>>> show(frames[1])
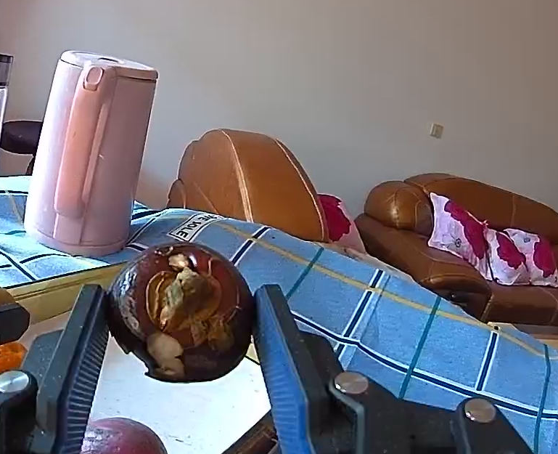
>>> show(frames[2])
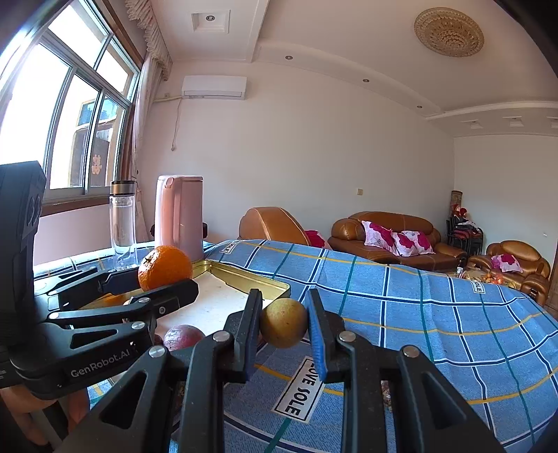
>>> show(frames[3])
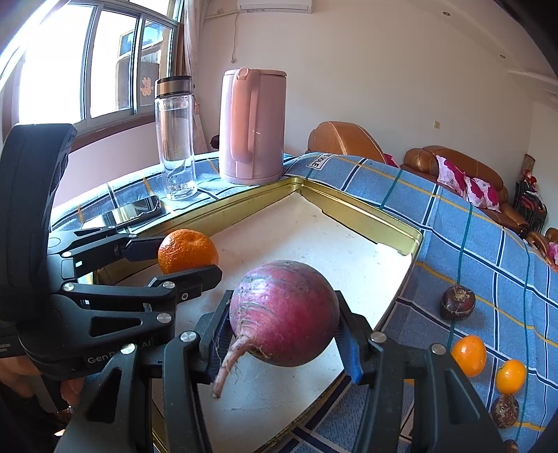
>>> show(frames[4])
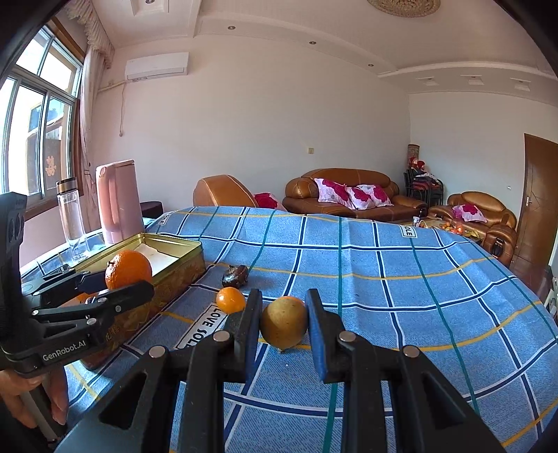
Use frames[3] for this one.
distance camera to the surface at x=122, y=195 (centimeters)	32.2
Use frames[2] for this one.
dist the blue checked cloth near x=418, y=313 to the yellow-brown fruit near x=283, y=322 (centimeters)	34.4
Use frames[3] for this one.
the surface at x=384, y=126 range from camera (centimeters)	203.3
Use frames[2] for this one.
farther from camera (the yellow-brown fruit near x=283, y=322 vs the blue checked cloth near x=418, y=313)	blue checked cloth
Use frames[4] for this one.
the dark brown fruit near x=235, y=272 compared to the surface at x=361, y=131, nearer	dark brown fruit near x=235, y=272
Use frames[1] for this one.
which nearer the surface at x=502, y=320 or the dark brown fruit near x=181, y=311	dark brown fruit near x=181, y=311
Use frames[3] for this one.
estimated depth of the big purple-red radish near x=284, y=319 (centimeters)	7.8
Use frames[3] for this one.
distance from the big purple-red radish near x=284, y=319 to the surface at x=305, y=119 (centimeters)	245.8
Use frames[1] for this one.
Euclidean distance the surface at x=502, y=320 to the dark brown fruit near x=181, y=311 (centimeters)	253.6
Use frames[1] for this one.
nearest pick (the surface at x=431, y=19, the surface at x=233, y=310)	surface at x=233, y=310
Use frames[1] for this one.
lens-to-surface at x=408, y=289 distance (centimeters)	49.7
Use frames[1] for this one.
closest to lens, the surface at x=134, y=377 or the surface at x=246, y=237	surface at x=134, y=377
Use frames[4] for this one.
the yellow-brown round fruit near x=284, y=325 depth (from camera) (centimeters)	9.8
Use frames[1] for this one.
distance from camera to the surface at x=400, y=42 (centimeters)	264.1
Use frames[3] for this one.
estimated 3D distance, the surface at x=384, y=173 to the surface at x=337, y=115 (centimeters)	214.9
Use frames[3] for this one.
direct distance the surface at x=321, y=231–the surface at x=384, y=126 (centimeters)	248.0
